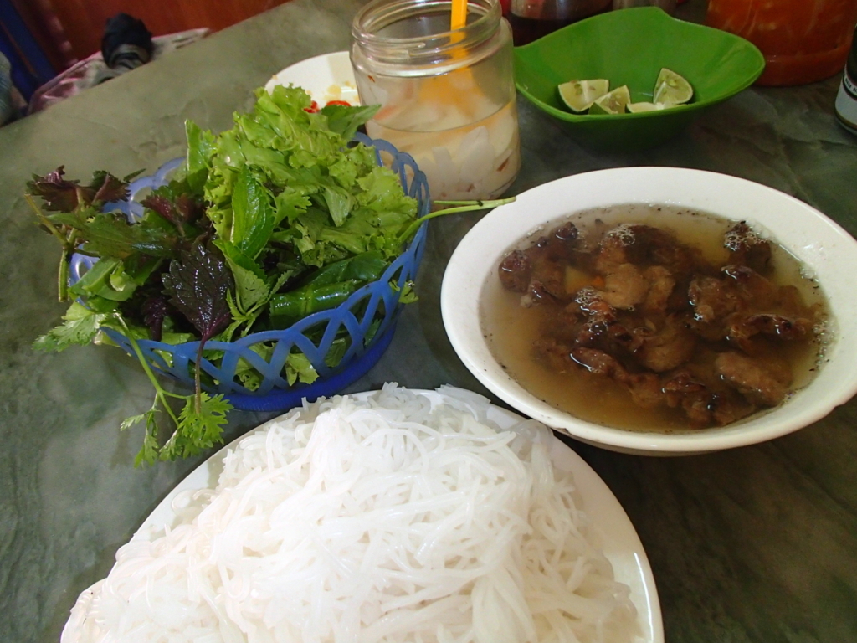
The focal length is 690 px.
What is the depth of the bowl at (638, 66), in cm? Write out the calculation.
Opposite edges: (549, 116), (745, 38)
Actual size ≈ 15.4 cm
Apparent size = sqrt((745 - 549)^2 + (116 - 38)^2) = 211 px
Depth = focal length * actual size / apparent size = 690 * 15.4 / 211 = 50.4 cm
